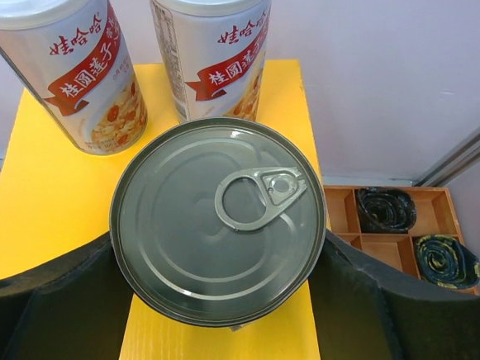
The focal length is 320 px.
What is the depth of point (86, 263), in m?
0.093
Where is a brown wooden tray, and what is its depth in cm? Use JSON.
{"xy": [436, 218], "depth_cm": 58.5}
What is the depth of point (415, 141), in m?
0.522
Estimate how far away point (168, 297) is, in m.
0.100
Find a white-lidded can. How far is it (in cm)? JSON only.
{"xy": [59, 36], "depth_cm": 15.0}
